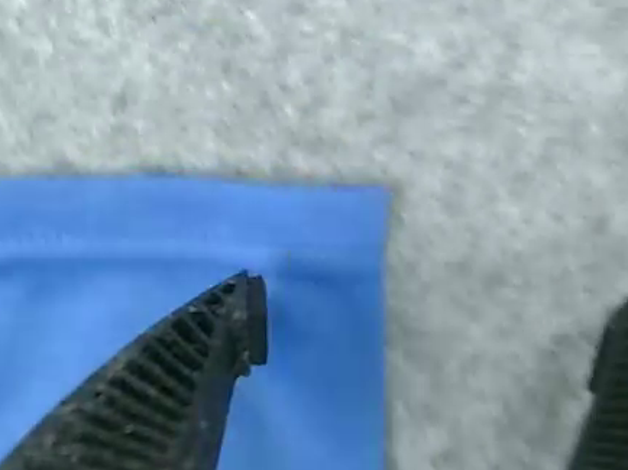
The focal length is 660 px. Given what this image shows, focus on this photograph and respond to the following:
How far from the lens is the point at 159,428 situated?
3.63 inches

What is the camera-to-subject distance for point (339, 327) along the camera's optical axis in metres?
0.144

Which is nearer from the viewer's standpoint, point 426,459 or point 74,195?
point 74,195

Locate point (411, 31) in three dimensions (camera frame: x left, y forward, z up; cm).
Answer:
(-1.9, 12.9, 4.0)

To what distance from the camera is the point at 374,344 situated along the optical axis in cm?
14.6

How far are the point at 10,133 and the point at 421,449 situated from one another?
0.113 m

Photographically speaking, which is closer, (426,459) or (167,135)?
(167,135)

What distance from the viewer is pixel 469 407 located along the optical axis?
0.153 m

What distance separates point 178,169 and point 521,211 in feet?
0.239

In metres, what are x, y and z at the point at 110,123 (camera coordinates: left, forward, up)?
(0.041, 0.131, 0.022)

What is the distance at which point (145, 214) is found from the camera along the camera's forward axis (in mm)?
134

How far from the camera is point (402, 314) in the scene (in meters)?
0.146

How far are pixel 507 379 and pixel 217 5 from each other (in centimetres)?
10.3

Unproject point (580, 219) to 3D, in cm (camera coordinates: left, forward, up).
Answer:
(-5.7, 14.2, 0.3)

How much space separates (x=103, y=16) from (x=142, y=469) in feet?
0.279

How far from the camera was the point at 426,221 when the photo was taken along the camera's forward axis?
140mm

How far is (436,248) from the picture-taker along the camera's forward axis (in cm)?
14.2

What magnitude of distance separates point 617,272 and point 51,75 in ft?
0.413

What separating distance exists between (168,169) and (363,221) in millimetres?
42

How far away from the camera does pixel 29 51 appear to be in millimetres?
127
